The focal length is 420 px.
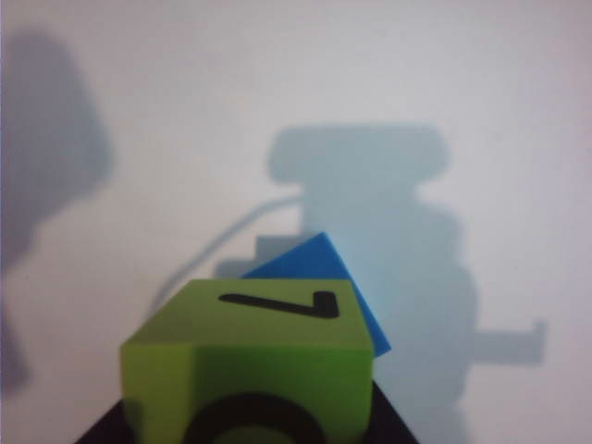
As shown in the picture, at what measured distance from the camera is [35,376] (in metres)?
0.221

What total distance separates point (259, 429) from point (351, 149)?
155 mm

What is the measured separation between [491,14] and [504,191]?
87mm

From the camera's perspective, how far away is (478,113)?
20.5 centimetres

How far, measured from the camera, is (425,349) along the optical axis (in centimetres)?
20.2

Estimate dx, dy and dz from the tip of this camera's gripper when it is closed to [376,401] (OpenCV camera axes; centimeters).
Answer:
(2.5, 0.2, -0.4)

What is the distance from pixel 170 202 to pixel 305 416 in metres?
0.162

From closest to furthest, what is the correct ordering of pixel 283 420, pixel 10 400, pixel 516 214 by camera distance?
pixel 283 420
pixel 516 214
pixel 10 400

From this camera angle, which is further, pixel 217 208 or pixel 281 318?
pixel 217 208

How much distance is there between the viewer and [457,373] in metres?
0.200

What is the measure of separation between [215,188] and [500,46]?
157mm

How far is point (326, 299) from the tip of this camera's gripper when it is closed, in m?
0.024

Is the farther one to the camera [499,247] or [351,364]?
[499,247]

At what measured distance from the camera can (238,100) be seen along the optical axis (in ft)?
0.712

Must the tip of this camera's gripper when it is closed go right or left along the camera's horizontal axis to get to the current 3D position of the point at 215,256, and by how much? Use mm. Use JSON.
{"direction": "left", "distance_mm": 35}

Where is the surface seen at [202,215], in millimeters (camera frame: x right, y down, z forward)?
(-51, -3, 216)

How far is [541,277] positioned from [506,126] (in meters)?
0.073

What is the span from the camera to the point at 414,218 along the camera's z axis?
205 mm

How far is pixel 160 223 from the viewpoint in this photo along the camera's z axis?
21.8 cm

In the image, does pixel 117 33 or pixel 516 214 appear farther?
pixel 117 33

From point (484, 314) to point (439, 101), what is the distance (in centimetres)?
10.5

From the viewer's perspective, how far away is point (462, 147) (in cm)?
20.5

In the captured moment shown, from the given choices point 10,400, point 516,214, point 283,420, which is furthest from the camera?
point 10,400

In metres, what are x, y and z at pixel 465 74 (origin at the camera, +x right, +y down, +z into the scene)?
(0.080, -0.071, 0.206)

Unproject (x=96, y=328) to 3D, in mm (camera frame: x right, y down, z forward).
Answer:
(-106, 56, 219)

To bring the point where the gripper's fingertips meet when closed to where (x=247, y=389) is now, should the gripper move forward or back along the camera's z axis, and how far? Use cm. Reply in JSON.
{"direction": "back", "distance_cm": 1.9}

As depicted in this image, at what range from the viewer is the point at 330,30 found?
21.4 cm
